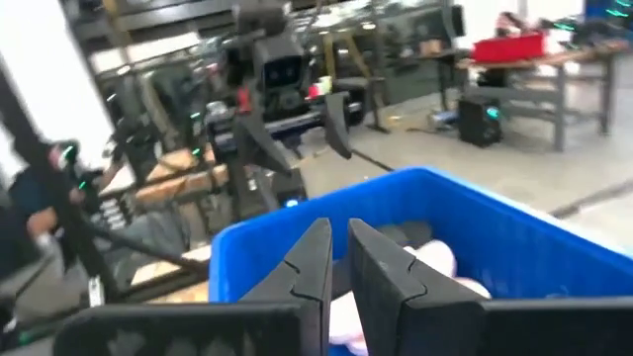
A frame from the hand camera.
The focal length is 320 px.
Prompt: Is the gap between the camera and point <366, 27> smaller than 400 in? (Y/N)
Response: Y

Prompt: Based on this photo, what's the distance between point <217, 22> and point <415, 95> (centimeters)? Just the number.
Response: 304.6

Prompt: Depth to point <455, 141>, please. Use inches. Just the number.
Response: 152.6

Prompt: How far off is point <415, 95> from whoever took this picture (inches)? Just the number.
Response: 195.0

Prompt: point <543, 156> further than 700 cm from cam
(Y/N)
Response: N

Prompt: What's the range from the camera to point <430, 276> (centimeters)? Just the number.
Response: 6.6

